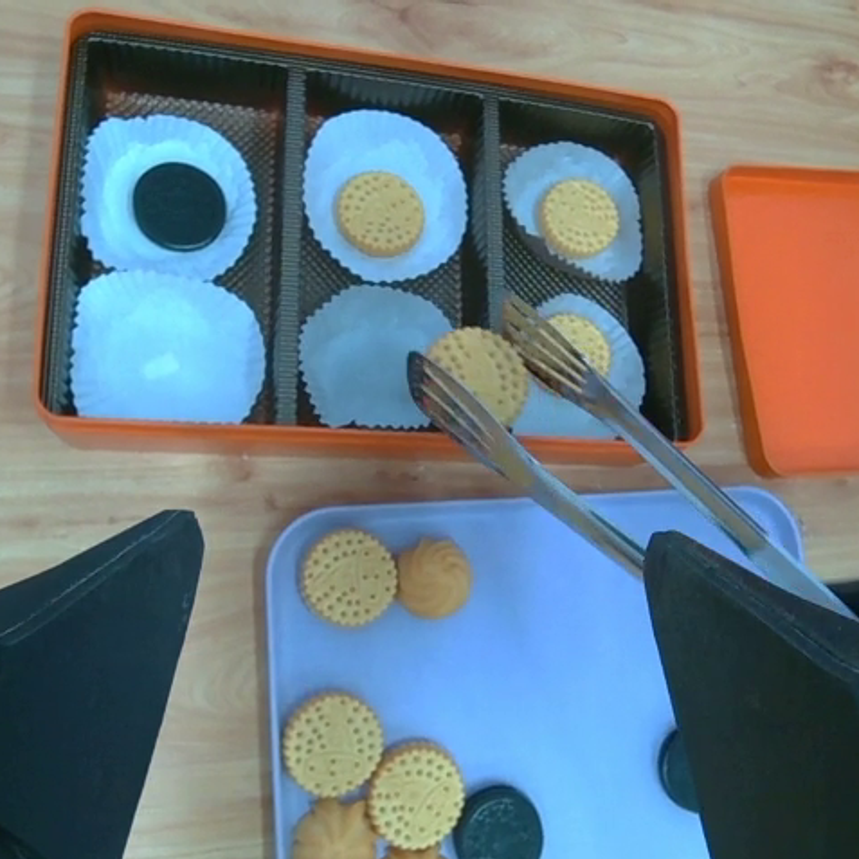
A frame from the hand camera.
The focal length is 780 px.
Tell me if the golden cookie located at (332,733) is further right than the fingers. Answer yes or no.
no
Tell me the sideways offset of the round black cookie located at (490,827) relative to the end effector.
For the round black cookie located at (490,827): 3.4 centimetres right.
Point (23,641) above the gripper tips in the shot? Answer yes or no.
No.
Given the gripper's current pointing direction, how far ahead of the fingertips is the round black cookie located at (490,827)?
Still 1.7 centimetres.
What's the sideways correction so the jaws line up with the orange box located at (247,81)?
It comes to 9.5 centimetres left.
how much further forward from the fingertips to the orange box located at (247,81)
Roughly 31.3 centimetres.
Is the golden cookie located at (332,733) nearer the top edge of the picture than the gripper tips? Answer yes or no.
No.
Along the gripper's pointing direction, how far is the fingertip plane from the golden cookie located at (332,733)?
4.7 centimetres in the pointing direction.
